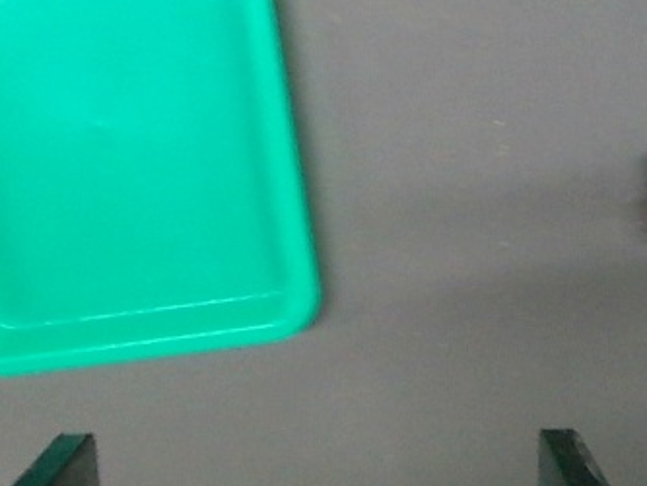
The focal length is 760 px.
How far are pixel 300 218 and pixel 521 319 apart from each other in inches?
7.22

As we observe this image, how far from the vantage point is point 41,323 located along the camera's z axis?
22.17 inches

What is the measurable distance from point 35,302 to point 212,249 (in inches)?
5.34

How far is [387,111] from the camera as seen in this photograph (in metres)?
0.508

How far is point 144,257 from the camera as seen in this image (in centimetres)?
54.5

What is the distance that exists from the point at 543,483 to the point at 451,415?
0.442 metres

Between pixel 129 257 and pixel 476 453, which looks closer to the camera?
pixel 129 257

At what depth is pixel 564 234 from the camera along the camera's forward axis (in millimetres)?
530

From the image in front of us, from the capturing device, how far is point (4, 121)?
51.9 centimetres

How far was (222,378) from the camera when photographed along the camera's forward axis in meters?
0.576

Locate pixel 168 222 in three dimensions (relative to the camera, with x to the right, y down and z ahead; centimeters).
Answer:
(-10.8, -1.5, 53.6)

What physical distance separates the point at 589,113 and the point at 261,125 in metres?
0.224

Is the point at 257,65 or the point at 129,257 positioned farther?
the point at 129,257

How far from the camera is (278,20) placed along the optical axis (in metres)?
0.491

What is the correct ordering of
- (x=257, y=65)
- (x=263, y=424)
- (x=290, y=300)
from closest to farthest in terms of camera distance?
(x=257, y=65), (x=290, y=300), (x=263, y=424)

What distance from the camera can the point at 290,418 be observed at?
0.585m

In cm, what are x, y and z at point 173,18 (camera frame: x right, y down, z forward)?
(-9.8, -14.7, 49.2)

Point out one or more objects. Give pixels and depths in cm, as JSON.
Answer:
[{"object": "green tray", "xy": [74, 92], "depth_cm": 51.0}]
